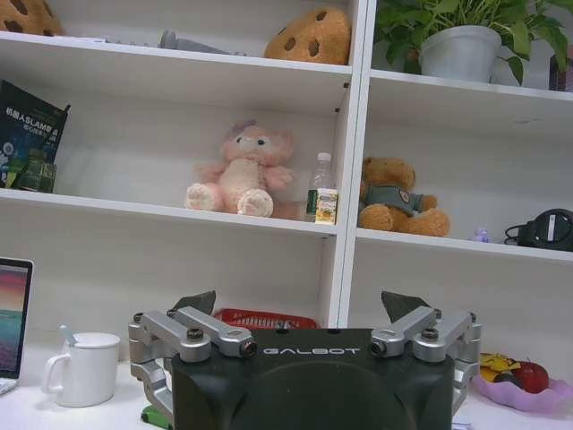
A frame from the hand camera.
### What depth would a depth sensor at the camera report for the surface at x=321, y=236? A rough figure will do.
806 millimeters

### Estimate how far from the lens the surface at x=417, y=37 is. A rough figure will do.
787 millimeters

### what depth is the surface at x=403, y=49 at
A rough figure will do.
858 millimeters

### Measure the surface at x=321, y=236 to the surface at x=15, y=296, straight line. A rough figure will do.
592 millimeters

